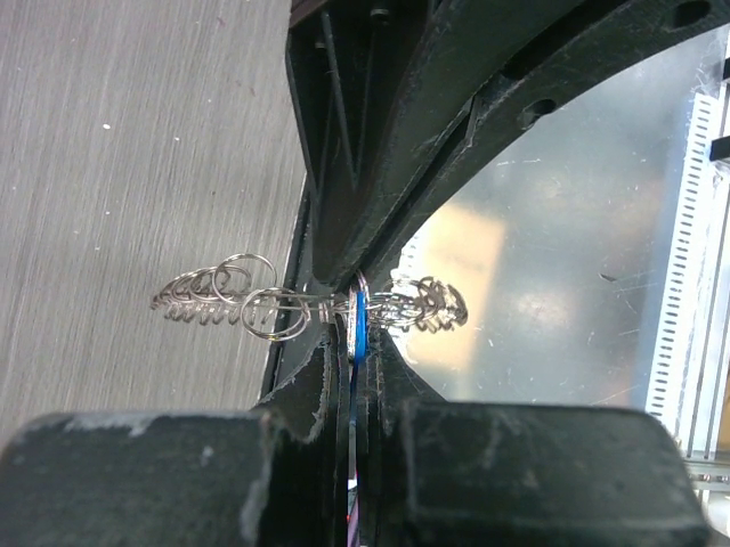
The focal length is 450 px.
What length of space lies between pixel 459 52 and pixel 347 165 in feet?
0.164

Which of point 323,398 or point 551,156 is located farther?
point 551,156

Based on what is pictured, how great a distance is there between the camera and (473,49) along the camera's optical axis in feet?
0.284

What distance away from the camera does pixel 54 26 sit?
0.402m

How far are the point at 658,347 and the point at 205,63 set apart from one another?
2.064ft

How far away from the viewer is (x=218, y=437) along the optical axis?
3.3cm

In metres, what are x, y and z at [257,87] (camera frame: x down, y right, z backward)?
(-0.190, -0.109, -0.447)

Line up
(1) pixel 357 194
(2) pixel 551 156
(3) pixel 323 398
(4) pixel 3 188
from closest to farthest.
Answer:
(3) pixel 323 398 < (1) pixel 357 194 < (4) pixel 3 188 < (2) pixel 551 156

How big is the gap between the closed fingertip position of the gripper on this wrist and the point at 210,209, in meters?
0.334

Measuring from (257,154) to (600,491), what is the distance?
45.6 centimetres

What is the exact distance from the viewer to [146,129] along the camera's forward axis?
42.2cm

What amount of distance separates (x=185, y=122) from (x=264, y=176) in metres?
0.089

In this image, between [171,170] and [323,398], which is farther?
[171,170]

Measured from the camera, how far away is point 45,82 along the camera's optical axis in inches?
15.76

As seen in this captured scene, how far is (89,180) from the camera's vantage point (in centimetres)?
41.0

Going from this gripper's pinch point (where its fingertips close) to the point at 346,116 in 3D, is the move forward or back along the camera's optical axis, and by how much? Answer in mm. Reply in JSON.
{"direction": "back", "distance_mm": 29}

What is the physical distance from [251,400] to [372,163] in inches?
15.10

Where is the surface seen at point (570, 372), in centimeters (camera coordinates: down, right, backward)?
(11.6, 24.8, -53.9)

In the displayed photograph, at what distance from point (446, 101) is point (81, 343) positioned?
431 mm

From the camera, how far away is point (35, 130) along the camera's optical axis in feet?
1.308

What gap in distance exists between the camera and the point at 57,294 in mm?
404

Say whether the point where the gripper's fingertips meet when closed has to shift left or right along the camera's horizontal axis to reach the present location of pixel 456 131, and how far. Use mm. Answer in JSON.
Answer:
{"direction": "right", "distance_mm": 26}

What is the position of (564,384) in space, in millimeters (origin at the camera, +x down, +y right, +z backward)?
(131, 239, -537)

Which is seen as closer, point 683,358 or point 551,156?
point 551,156

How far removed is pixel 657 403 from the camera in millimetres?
574

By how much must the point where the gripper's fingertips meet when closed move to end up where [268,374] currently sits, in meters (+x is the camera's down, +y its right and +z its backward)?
(0.081, -0.095, -0.303)

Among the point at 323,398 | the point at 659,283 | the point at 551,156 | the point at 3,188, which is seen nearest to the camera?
the point at 323,398
